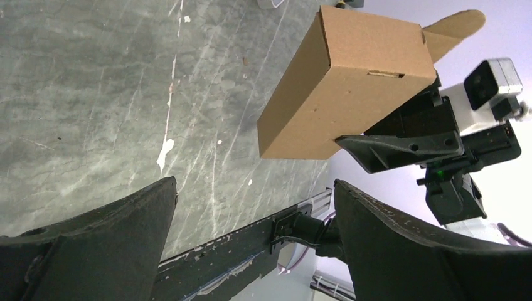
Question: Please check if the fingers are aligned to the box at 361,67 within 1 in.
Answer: no

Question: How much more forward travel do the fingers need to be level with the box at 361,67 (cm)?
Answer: 8.1

